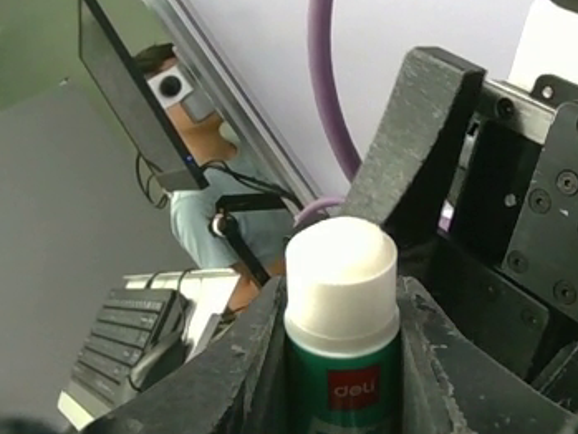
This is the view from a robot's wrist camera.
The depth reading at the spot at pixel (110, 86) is 30.9 inches.
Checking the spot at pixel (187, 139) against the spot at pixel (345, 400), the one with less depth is the spot at pixel (345, 400).
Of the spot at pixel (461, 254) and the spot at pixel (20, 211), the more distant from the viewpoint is the spot at pixel (20, 211).
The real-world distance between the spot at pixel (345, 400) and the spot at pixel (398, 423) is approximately 0.6 inches.
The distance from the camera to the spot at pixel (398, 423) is 4.9 inches.
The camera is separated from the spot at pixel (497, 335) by 7.4 inches.
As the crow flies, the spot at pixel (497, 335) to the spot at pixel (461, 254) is 0.9 inches.
